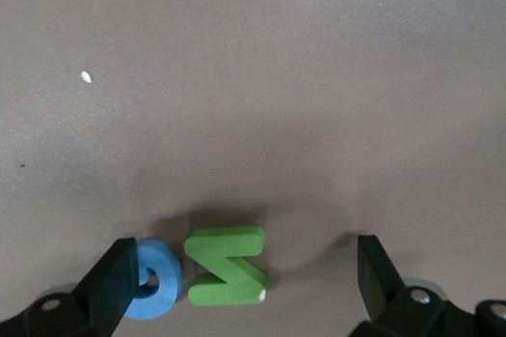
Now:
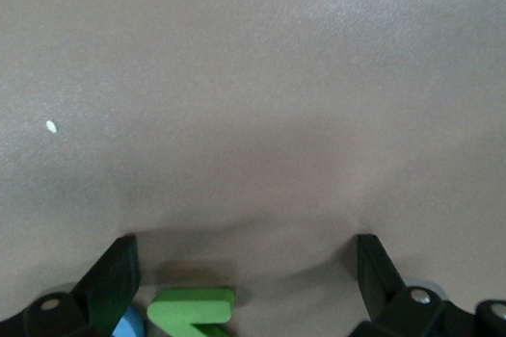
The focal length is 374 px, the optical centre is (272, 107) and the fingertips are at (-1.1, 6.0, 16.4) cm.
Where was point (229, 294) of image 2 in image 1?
[260, 230]
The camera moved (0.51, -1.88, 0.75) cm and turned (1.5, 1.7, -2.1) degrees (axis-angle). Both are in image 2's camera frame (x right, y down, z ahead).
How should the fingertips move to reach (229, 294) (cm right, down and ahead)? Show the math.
In image 1: (260, 230)
Lens distortion: small
With the camera's turn undone = (260, 230) rotated by (-1.5, -1.7, 2.1) degrees = (244, 240)
Parallax in y = 240 - 294 = -54 px
Pixels from centre = 240 - 107 = 133 px
Depth = (focal length * move down - pixels from centre * move ahead) / parallax = (374 * (-1.88) - 133 * 0.75) / (-54) = (-703.12 - 99.75) / (-54) = -802.87 / (-54) = 14.9 cm
Right of the camera = (x - centre x) * depth / focal length = (229 - 272) * 14.9 / 374 = -1.7 cm
Down from the camera = (y - centre y) * depth / focal length = (294 - 107) * 14.9 / 374 = 7.5 cm
From the fingertips = (right, down, depth) - fingertips = (-1.7, 7.5, 14.9) - (-1.1, 6.0, 16.4) = (-0.6, 1.5, -1.5) cm
Would the fingertips close on that exact spot? maybe
